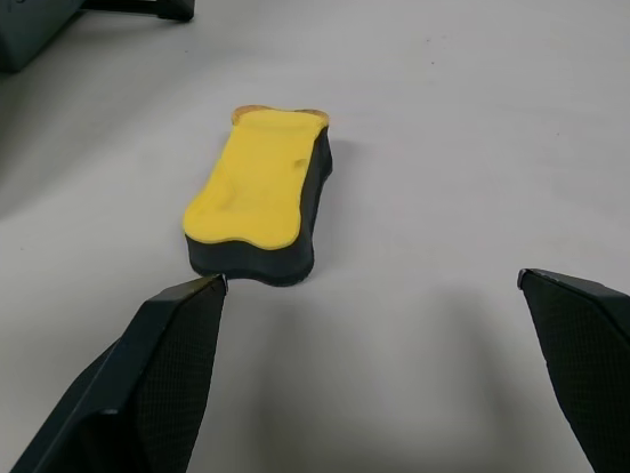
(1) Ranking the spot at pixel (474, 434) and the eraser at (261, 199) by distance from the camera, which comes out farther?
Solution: The eraser at (261, 199)
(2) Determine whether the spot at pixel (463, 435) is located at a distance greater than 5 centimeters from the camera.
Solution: Yes
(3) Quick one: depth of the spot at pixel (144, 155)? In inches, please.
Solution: About 7.0 inches
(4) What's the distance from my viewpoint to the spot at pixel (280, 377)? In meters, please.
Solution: About 0.119 meters
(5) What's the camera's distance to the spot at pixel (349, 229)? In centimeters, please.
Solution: About 15.5 centimeters
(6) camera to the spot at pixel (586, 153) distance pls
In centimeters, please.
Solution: About 18.2 centimeters
